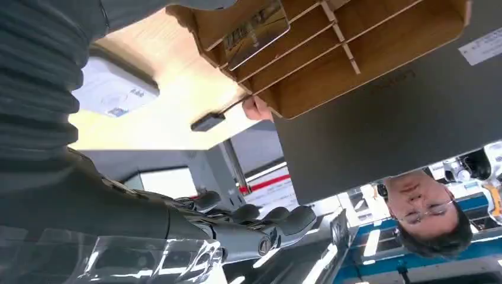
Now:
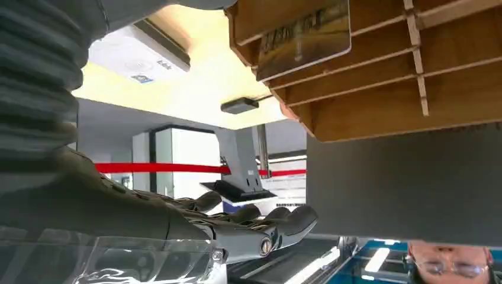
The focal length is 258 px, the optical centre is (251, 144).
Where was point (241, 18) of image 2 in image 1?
[203, 32]
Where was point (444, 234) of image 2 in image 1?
[403, 165]
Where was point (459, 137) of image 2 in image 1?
[390, 89]
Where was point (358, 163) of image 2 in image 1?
[323, 133]
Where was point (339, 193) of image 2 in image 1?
[316, 163]
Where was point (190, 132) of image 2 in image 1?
[160, 173]
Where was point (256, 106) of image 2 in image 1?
[223, 118]
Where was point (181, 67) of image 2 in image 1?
[152, 92]
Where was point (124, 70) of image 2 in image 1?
[101, 106]
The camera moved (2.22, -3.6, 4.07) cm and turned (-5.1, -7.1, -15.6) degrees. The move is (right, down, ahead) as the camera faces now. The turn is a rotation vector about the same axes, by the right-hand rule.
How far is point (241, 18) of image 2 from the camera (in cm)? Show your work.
In image 1: (203, 32)
Lens distortion: small
Without the rotation = (203, 32) rotated by (5.1, 7.1, 15.6) degrees = (270, 0)
Shift in x = 270 - 241 = 29 px
Pixels from centre = 270 - 251 = 19 px
Depth = (focal length × move right - pixels from centre × move ahead) / shift = (258 × 2.22 - 19 × 4.07) / 29 = (572.76 - 77.33) / 29 = 495.43 / 29 = 17.1 cm
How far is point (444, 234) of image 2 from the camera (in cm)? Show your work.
In image 1: (403, 165)
Lens distortion: small
Without the rotation = (403, 165) rotated by (5.1, 7.1, 15.6) degrees = (438, 191)
Shift in y = 191 - 234 = -43 px
Pixels from centre = 191 - 144 = 47 px
Depth = (focal length × move down - pixels from centre × move ahead) / shift = (258 × (-3.6) - 47 × 4.07) / (-43) = (-928.8 - 191.29) / (-43) = -1120.09 / (-43) = 26.0 cm
